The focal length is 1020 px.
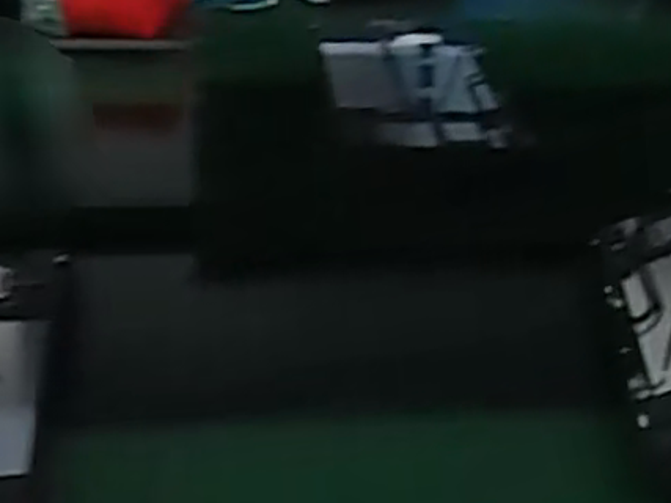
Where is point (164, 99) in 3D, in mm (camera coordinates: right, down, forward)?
(-165, -144, 1006)

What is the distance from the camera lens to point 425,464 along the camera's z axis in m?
0.550

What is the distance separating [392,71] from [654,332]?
0.377m

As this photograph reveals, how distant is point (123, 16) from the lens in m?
1.005

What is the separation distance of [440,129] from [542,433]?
0.308 meters

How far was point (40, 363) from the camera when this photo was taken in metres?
0.568

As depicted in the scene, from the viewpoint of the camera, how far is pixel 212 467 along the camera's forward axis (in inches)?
21.33

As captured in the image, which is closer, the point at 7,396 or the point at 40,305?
the point at 7,396

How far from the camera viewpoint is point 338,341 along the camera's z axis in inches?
29.11

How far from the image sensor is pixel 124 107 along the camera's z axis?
39.81 inches

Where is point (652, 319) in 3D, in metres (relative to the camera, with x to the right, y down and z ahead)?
(0.191, 0.042, 0.607)

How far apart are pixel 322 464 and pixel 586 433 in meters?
0.149

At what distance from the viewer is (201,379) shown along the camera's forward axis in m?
0.724

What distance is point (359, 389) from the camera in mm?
725

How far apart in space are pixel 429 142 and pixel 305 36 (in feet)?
0.749

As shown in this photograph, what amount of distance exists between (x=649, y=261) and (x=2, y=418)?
0.409 metres

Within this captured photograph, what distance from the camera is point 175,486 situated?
1.739 ft

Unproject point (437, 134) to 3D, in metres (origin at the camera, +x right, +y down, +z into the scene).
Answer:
(0.078, -0.088, 0.782)

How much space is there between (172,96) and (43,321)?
44.4 centimetres
